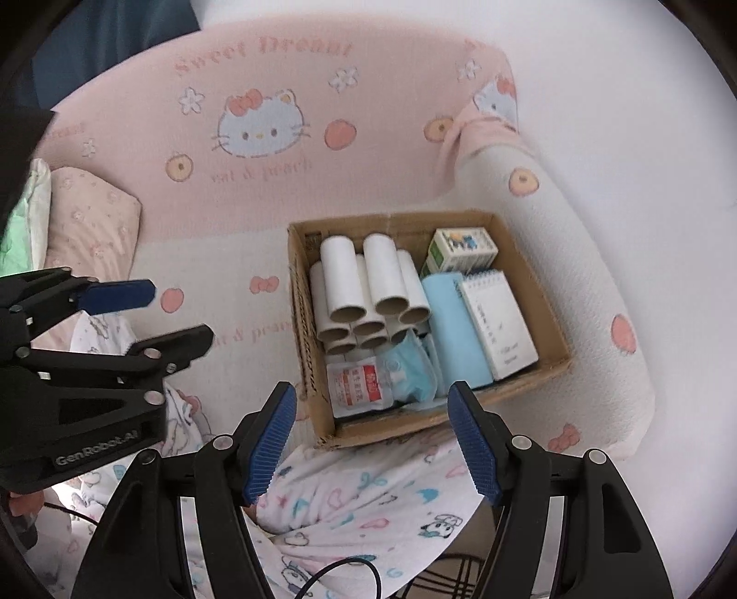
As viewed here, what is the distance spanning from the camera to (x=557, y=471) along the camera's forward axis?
62mm

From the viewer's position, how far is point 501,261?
1.242 ft

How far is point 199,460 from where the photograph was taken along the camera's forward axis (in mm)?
65

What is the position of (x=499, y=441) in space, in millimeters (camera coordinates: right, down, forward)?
(41, 42, 76)

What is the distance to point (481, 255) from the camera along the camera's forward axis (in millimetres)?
363

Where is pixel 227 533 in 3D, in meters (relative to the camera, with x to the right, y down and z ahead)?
(-0.032, 0.051, 0.043)

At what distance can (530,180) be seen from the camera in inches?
14.49

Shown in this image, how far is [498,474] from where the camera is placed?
6.5cm

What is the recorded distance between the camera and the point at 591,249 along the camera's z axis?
303mm

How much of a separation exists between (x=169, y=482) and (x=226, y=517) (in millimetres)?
26

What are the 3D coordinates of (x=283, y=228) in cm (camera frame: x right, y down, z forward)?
(-18.2, -17.3, 57.7)

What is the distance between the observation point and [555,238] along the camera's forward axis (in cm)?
33.2

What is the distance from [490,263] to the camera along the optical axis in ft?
1.264
